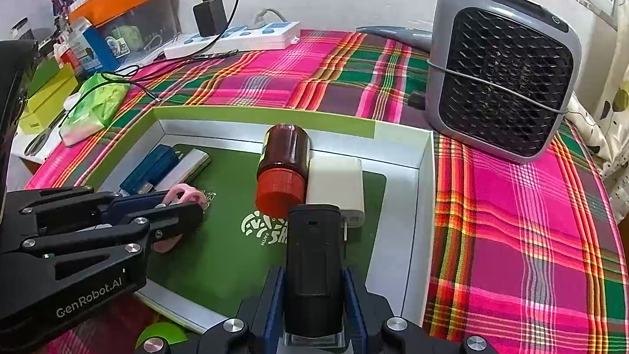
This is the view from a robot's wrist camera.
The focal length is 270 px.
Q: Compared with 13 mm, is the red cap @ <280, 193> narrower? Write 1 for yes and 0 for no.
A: 0
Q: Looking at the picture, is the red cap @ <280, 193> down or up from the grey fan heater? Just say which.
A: Down
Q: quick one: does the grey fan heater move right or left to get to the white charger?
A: Left
